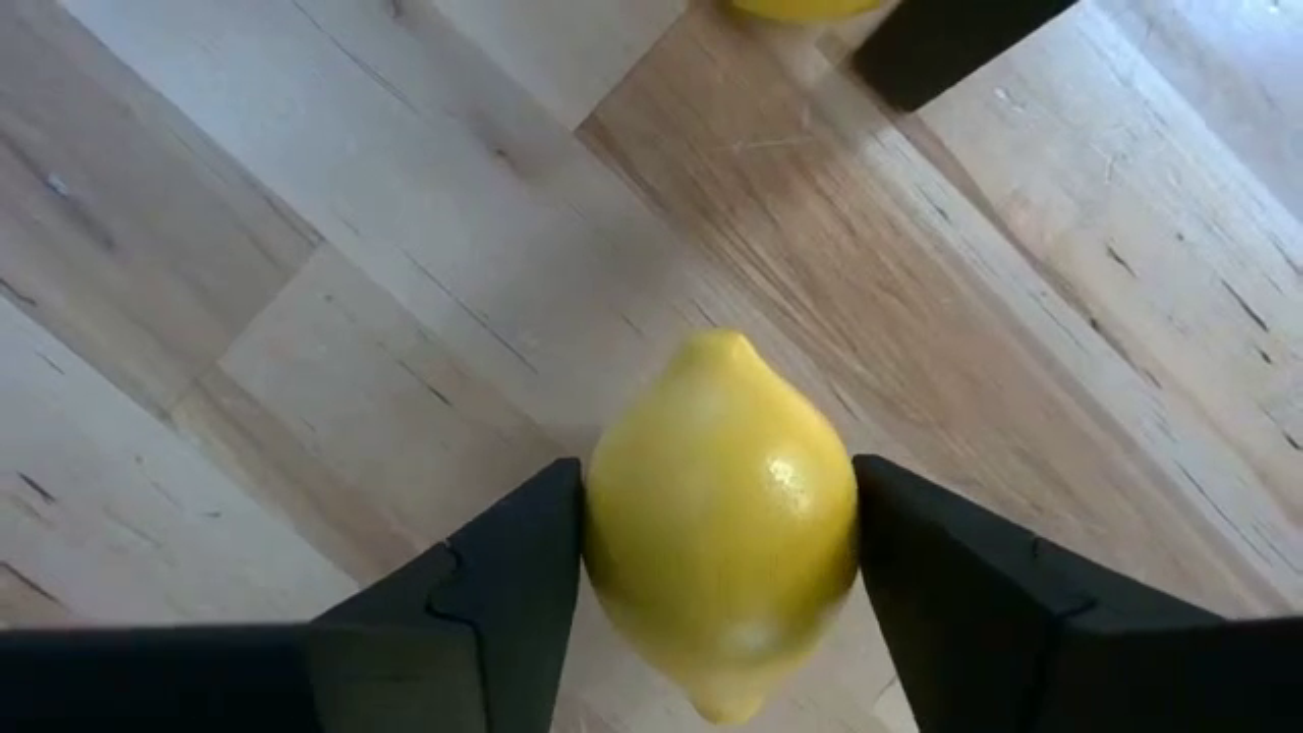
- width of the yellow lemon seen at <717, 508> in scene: 0.045 m
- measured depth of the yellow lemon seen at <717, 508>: 0.092 m
